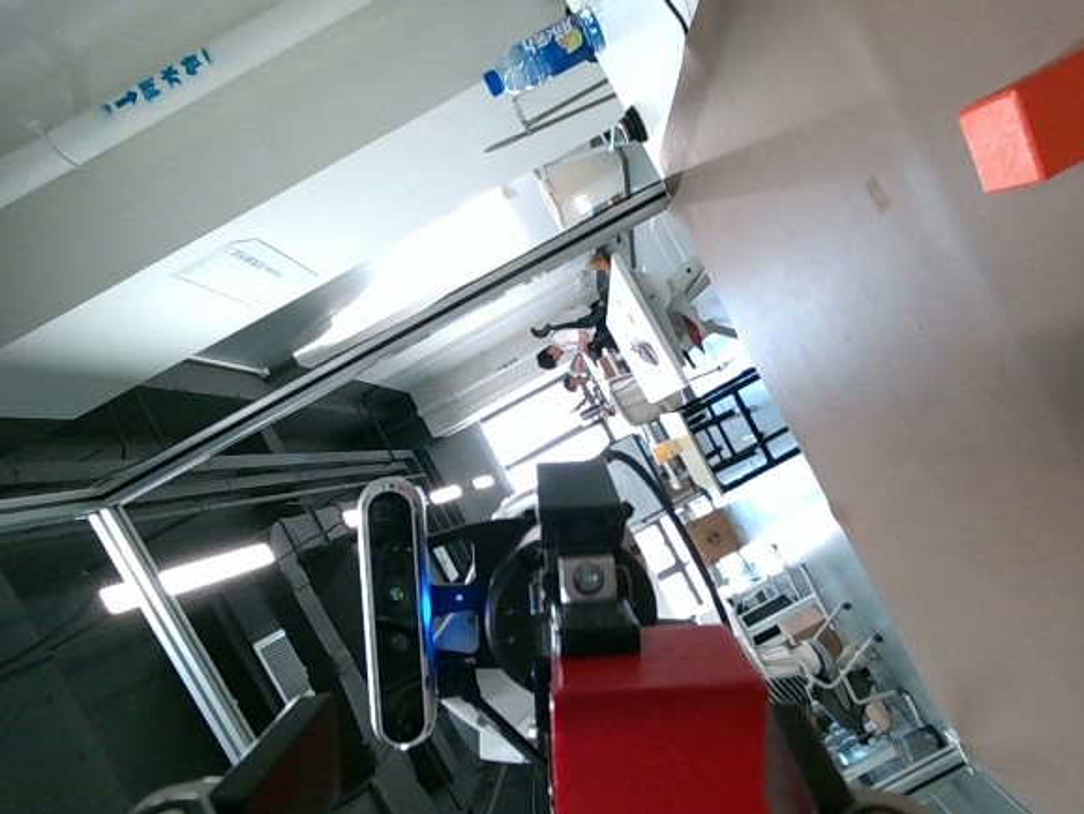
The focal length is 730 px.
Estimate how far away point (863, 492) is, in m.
1.08
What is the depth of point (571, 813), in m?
0.19
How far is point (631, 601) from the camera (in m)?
0.26
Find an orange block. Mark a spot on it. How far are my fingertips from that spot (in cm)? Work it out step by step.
Where the fingertips would meet: at (557, 717), depth: about 16.4 cm
Orange block: at (1045, 119), depth: about 35.0 cm
Forward = object depth - fingertip depth = 35.0 - 16.4 = 18.6 cm
Right of the fingertips: about 22.5 cm
Down from the fingertips: about -22.3 cm
Total distance = sqrt(forward^2 + right^2 + down^2) = sqrt(18.6^2 + 22.5^2 + (-22.3)^2) = 36.7 cm
